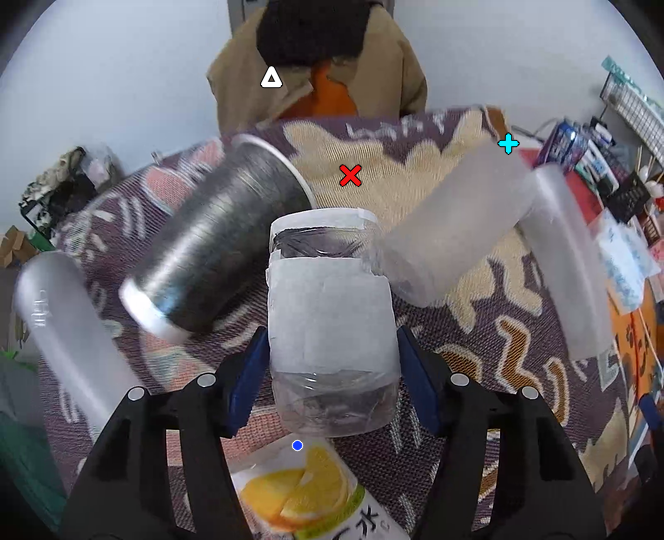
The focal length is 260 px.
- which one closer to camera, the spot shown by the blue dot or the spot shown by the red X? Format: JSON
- {"result": "spot shown by the blue dot"}
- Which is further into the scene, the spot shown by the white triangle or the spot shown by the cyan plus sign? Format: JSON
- {"result": "spot shown by the white triangle"}
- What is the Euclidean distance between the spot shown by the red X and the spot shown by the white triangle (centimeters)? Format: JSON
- {"result_cm": 57.4}
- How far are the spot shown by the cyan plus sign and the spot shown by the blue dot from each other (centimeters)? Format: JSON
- {"result_cm": 41.0}
